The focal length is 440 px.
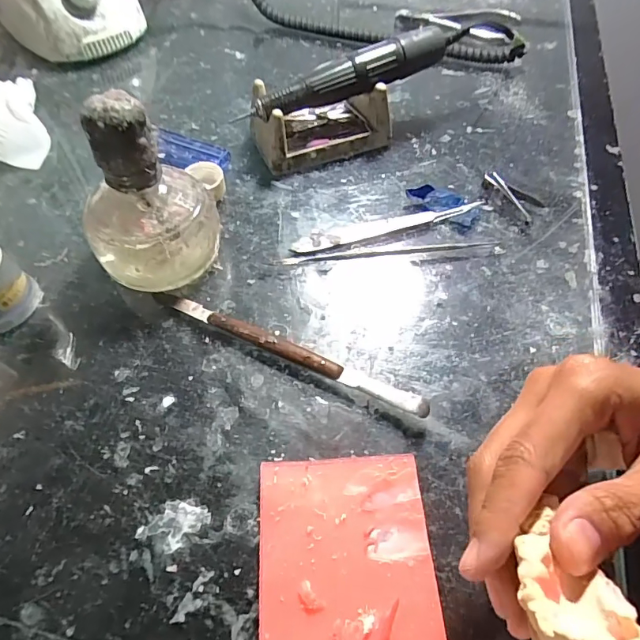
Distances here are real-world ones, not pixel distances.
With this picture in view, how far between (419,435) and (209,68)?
385 mm

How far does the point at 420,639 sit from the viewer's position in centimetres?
17.9

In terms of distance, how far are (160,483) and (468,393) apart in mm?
167

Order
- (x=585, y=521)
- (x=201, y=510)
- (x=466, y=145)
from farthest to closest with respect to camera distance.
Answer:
(x=466, y=145) → (x=201, y=510) → (x=585, y=521)

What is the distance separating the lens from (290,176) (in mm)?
335

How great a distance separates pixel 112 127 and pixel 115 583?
208 mm

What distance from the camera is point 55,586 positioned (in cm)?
19.3

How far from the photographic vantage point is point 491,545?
13.8cm

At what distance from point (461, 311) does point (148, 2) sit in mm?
486

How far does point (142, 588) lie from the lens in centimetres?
19.3

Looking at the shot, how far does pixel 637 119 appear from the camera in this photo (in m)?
0.790

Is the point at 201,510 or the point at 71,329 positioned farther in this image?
the point at 71,329

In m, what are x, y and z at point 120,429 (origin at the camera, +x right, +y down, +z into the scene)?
(-0.104, 0.057, 0.230)

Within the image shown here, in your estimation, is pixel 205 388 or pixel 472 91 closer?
pixel 205 388

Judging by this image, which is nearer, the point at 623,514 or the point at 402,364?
the point at 623,514

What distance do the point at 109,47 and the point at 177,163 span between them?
18.3 cm

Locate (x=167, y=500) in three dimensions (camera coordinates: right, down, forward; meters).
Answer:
(-0.073, 0.087, 0.211)

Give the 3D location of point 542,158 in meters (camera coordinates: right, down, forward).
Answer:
(0.173, -0.125, 0.348)

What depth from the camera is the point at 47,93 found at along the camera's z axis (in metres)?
0.405

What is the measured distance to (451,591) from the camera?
0.193 metres

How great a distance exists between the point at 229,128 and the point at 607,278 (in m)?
0.300

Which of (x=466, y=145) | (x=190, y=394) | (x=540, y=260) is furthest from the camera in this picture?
(x=466, y=145)

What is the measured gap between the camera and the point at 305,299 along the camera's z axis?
0.910 feet
